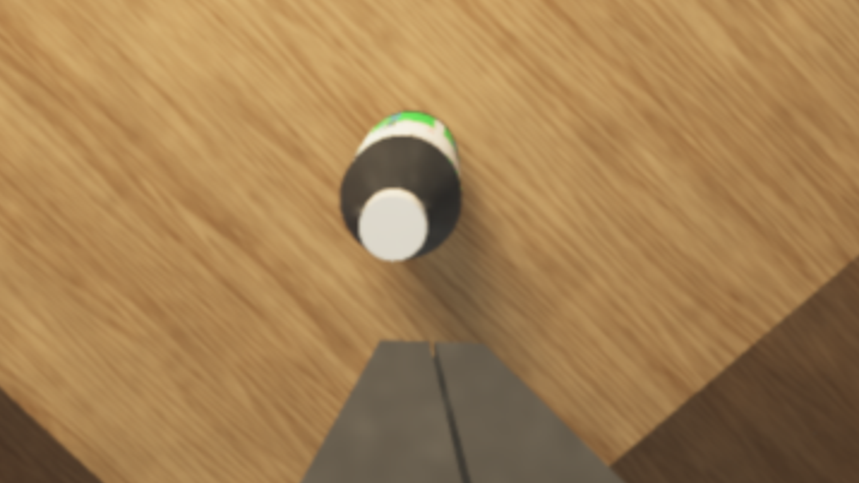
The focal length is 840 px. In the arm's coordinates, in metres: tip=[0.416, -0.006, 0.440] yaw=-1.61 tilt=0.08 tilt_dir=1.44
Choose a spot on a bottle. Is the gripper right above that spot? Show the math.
Bottle: pixel (406, 176)
Spot straight below the gripper: (444, 96)
Error right in the image ~ -0.016 m
Error up in the image ~ -0.024 m
Image right, in the arm's axes = (cos(yaw), sin(yaw)) = (cos(-1.61), sin(-1.61)) = (-0.039, -0.999)
Image up, in the arm's axes = (-sin(yaw), cos(yaw)) = (0.999, -0.039)
Move = error right * image right + error up * image up = -0.016 * (-0.039, -0.999) + (-0.024) * (0.999, -0.039) = (-0.023, 0.017) m
Goal = tip + move = (0.416, -0.006) + (-0.023, 0.017) = (0.393, 0.011) m
Length of the move = sqrt((-0.023)**2 + 0.017**2) = 0.029 m
Lined up (within 0.02 m)? 0.029 >= 0.02, so no
